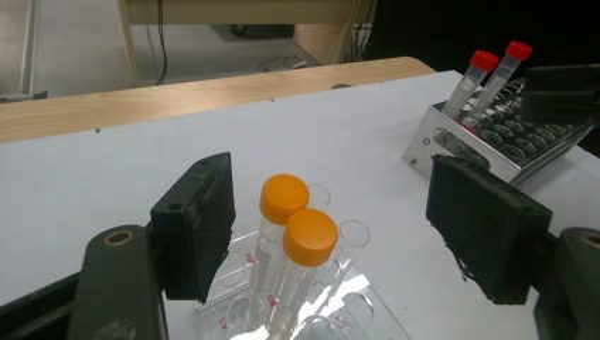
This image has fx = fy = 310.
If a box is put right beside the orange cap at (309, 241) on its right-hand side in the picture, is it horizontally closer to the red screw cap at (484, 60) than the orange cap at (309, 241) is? yes
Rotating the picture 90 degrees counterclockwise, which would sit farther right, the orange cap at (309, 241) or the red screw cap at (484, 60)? the orange cap
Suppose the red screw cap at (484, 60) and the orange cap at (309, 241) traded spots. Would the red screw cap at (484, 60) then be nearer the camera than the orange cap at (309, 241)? yes
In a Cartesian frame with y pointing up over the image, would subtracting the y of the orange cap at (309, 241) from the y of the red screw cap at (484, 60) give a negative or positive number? positive
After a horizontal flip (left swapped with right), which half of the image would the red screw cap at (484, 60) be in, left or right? left
